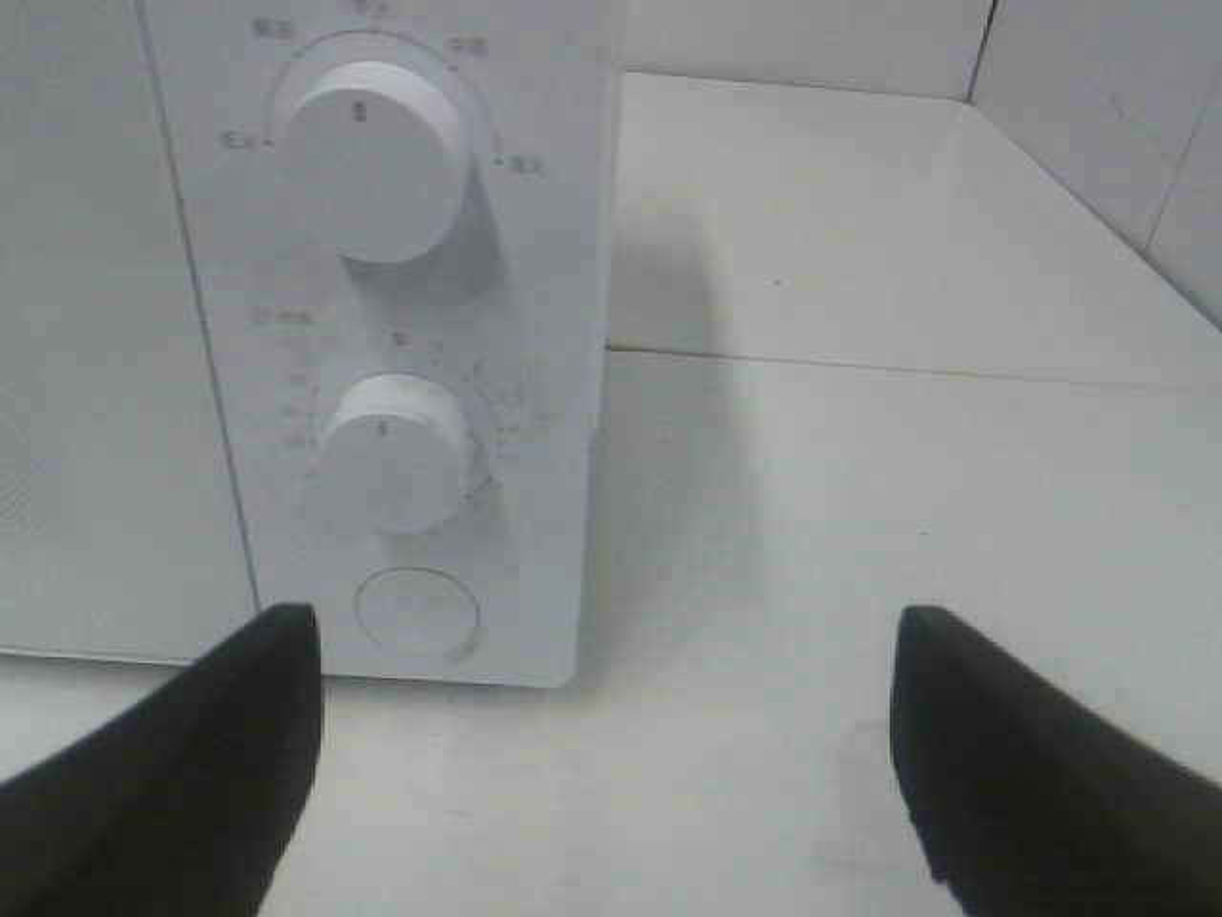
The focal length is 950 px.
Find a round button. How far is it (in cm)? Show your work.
Pixel: (422, 612)
Opposite edges: (357, 608), (477, 614)
Apparent size = sqrt((477 - 357)^2 + (614 - 608)^2) = 120 px
Real size ≈ 3.5 cm
Distance = focal length * real size / apparent size = 950 * 3.5 / 120 = 27.7 cm
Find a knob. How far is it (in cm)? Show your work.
Pixel: (375, 157)
Opposite edges: (374, 62), (374, 262)
Apparent size = 262 - 62 = 200 px
Real size ≈ 4.0 cm
Distance = focal length * real size / apparent size = 950 * 4.0 / 200 = 19.0 cm
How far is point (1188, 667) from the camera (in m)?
0.36
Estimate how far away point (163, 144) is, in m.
0.21
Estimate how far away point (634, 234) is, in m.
0.67
